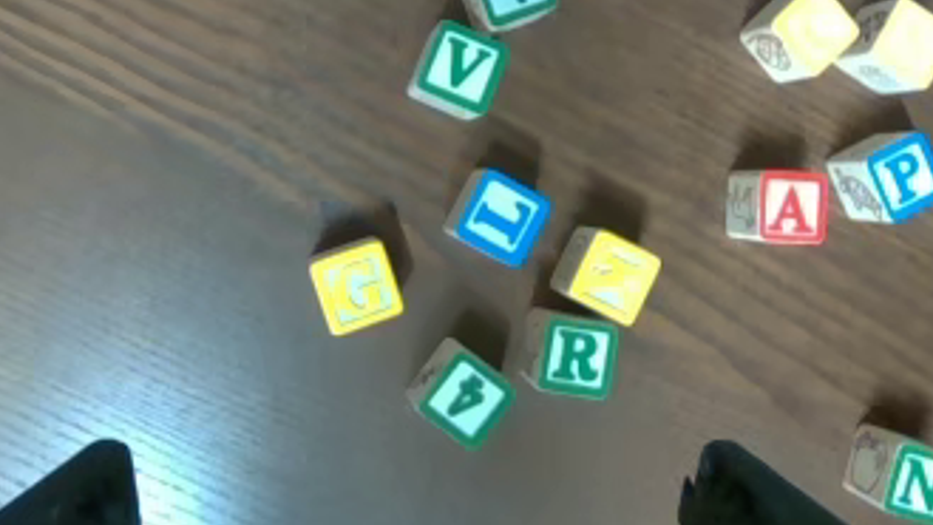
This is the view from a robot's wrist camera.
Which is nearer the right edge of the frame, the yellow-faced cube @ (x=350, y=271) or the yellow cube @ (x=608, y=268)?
the yellow cube
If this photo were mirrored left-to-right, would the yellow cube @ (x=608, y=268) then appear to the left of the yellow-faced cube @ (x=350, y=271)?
yes
